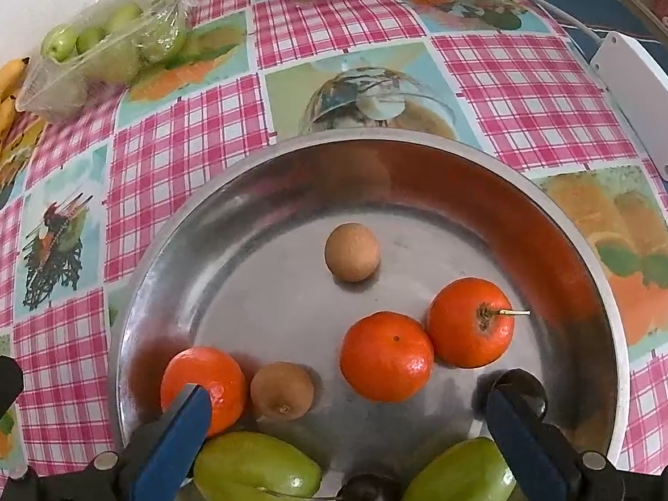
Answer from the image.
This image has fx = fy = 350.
What's the camera's distance to the steel bowl? -> 17.2 centimeters
What does the orange at (x=387, y=352) measure across? -> 3.6 centimeters
need distance the steel bowl at (x=236, y=275) to the orange at (x=387, y=352) -> 8.9 centimeters
If I'm looking through this camera, how far away is the orange at (x=387, y=352)? -> 12.9 centimeters
